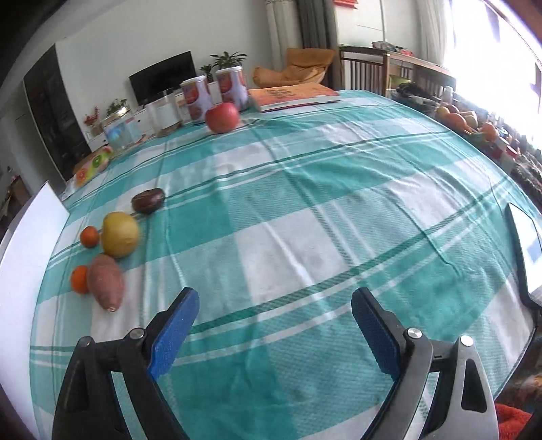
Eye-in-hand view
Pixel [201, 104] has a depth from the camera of 39.8 cm.
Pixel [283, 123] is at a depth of 35.1 cm.
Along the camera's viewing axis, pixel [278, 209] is 20.1 cm out.
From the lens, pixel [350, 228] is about 17.5 cm away.
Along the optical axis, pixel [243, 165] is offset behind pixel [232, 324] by 13.1 cm.
